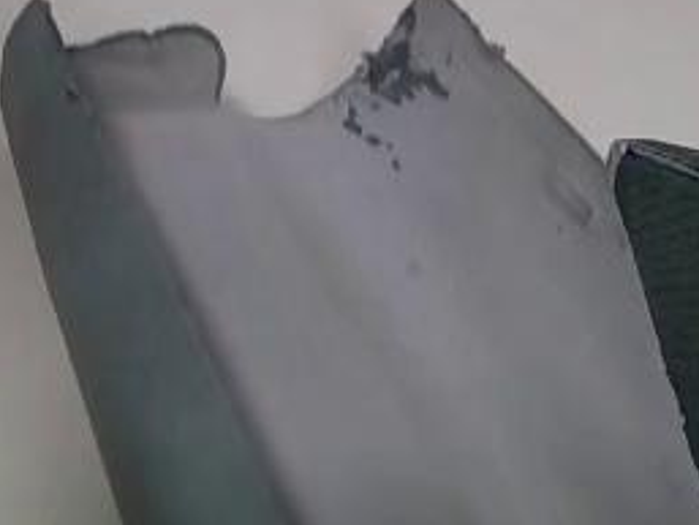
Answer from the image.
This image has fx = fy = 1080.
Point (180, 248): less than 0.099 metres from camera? No.
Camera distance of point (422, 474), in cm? 20.9 centimetres.
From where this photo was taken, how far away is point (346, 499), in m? 0.200 metres.
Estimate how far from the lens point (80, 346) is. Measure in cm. 19.4 centimetres.
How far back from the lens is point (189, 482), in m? 0.166 metres.
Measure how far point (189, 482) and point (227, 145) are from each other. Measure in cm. 11.7 centimetres.
